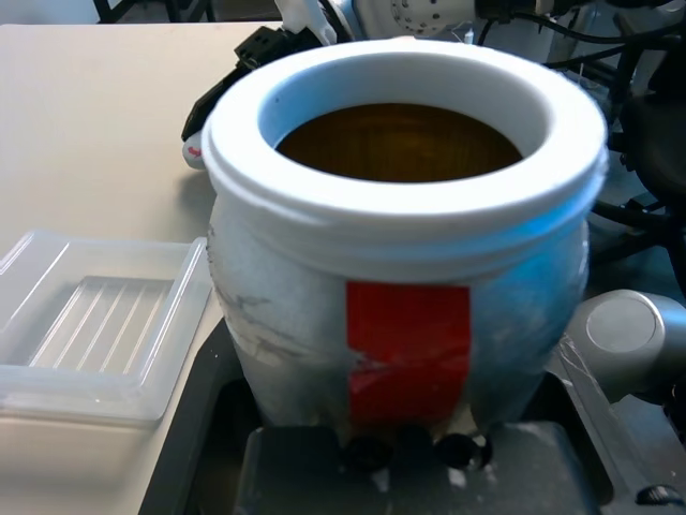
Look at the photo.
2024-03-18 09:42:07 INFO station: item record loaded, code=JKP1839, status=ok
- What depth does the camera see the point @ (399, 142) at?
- About 8.3 cm.
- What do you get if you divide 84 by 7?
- Dividing 84 by 7 gives 12.
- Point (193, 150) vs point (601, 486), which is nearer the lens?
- Point (601, 486).
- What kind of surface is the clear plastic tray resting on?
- A pale, smooth tabletop
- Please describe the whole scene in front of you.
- A white, rounded pot with a wide rim and a red patch on its side fills the middle of the view, above dark gripper parts. A clear plastic tray sits on a pale table to the left. Robot parts and dark cables can be seen in the background.
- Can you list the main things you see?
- White pot, clear plastic tray, table, robot parts, cables
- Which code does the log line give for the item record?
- JKP1839
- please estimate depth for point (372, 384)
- About 5.9 cm.
